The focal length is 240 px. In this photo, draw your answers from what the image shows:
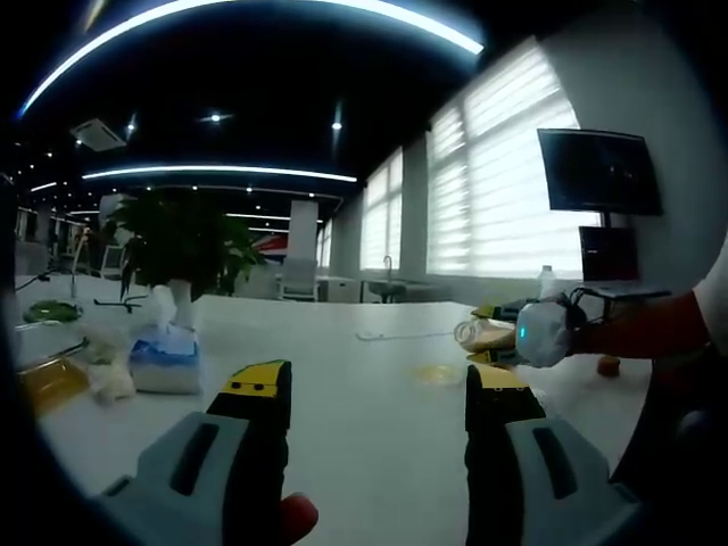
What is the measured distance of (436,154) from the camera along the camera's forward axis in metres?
2.35

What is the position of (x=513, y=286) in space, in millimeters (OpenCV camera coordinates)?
(929, 160, 1377)

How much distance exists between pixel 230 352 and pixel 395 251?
2.86m

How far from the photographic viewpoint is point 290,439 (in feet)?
0.59

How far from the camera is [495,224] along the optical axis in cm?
158.2

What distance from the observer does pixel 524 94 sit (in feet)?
3.91

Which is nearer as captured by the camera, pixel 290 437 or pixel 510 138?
pixel 290 437

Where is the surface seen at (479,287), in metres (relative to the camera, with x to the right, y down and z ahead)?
(0.809, 0.191, 1.676)

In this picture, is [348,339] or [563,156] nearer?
[348,339]

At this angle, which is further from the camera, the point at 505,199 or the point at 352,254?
the point at 352,254

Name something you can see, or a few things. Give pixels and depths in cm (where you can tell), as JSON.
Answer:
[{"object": "potted plant", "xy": [180, 245], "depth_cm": 32.1}, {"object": "Petri dish", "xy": [438, 373], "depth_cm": 37.5}, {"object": "bottle", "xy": [484, 333], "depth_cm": 35.7}, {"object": "monitor", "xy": [600, 171]}, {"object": "tissue pack", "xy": [165, 366]}]

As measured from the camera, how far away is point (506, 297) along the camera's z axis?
141.8cm

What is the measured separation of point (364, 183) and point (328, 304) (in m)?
3.94

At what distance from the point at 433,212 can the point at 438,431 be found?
232.2 cm

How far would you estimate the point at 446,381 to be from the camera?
340mm

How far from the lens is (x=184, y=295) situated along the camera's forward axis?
364mm

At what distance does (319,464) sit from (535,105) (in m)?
2.01

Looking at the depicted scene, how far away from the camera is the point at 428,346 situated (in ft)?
1.77
